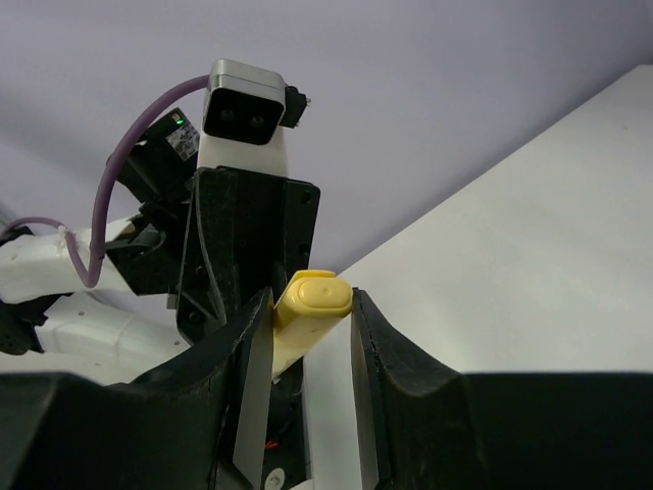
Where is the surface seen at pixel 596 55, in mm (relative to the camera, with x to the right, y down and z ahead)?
(439, -315, 653)

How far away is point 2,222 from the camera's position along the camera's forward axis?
68.4 centimetres

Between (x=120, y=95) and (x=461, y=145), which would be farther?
(x=461, y=145)

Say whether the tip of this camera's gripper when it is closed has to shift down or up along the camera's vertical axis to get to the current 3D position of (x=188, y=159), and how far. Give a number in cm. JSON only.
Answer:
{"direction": "up", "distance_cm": 8.4}

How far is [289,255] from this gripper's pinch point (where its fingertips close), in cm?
8.6

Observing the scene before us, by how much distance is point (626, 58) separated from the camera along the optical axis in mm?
659

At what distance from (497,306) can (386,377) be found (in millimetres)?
417

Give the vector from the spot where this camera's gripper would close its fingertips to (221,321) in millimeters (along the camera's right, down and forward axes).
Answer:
(-50, 19, 61)

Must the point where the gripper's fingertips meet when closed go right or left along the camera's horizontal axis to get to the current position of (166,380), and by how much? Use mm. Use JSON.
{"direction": "left", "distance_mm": 24}

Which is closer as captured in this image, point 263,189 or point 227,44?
point 263,189

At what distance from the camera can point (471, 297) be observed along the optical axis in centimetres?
48.1

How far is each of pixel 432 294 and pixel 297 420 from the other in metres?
0.233

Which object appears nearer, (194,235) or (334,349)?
(194,235)

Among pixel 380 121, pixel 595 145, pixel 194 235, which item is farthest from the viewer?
pixel 380 121

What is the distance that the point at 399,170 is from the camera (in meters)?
0.710

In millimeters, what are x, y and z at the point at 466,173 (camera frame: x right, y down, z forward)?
(248, -134, 721)

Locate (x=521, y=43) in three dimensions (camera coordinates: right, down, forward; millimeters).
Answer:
(308, -326, 636)

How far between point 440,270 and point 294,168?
302mm

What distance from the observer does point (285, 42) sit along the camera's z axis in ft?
1.983

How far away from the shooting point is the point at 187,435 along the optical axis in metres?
0.052

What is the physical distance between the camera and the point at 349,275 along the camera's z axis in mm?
691

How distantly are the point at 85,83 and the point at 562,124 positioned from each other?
29.02 inches

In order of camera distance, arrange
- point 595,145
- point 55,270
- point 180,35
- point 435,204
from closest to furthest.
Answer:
point 55,270
point 595,145
point 180,35
point 435,204

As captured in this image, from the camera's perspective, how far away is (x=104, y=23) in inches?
22.60

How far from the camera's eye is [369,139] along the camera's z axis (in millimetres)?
681

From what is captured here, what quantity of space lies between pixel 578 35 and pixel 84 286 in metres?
0.781

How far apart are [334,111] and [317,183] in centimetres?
12.3
